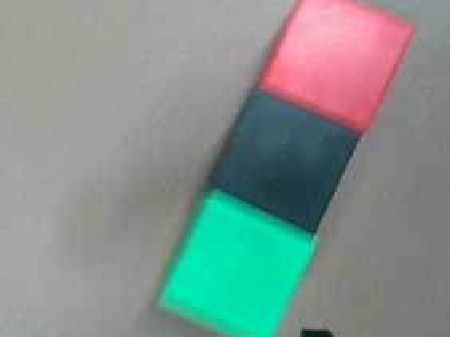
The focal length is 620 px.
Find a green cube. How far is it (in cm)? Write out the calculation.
Position in the image: (243, 259)
Opposite edges: (211, 327), (264, 213)
Size in pixels = √((264 − 211)² + (327 − 213)²) = 126 px
Actual size ≈ 3.9 cm
Distance = focal length × actual size / size in pixels = 620 × 3.9 / 126 = 19.2 cm
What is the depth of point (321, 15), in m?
0.20
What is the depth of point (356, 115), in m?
0.19
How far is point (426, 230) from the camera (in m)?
0.22
